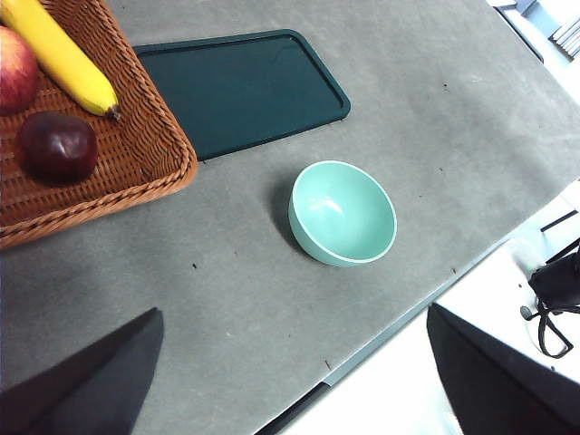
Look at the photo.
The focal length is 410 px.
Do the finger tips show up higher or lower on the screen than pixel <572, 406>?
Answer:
Higher
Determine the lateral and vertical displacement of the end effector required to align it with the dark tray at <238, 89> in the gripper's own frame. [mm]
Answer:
Left 74 mm, up 42 mm
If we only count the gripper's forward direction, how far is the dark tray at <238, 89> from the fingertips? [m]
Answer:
~0.439 m
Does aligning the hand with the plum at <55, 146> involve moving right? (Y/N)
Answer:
N
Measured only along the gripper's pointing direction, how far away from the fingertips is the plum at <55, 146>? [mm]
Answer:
~217 mm
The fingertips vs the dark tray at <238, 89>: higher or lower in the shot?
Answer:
Lower
